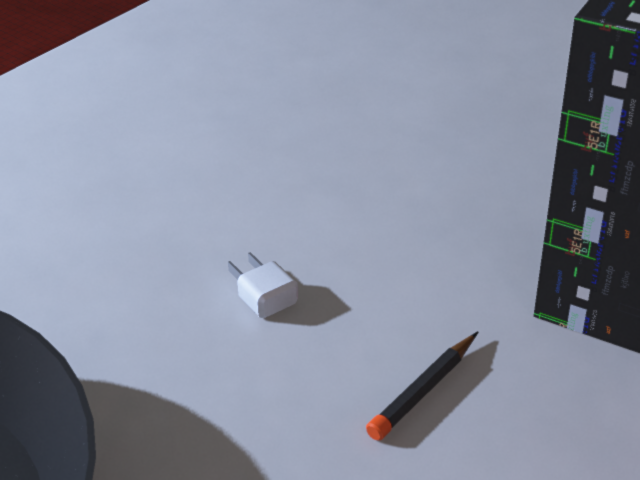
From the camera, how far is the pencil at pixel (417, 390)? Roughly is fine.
54 cm.

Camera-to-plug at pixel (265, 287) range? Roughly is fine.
58 cm.

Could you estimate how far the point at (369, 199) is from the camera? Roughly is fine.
67 cm.

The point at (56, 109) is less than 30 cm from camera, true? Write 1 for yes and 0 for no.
0

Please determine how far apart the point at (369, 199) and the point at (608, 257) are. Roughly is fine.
17 cm.

